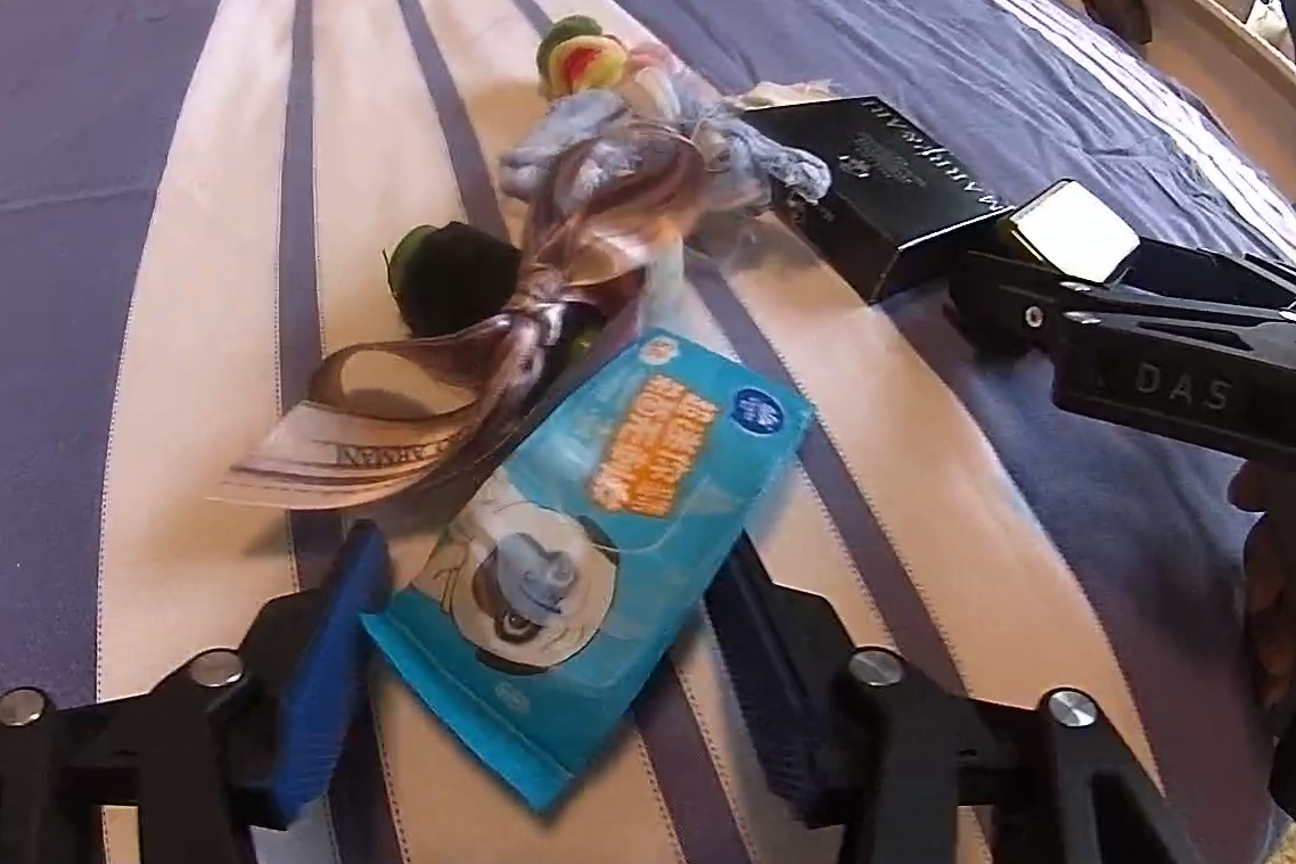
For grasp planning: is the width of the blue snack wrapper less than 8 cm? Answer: yes
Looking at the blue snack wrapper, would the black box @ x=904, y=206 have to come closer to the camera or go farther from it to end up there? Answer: closer
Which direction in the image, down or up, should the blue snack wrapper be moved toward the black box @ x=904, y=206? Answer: up
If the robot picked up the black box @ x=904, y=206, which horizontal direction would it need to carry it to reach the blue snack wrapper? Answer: left
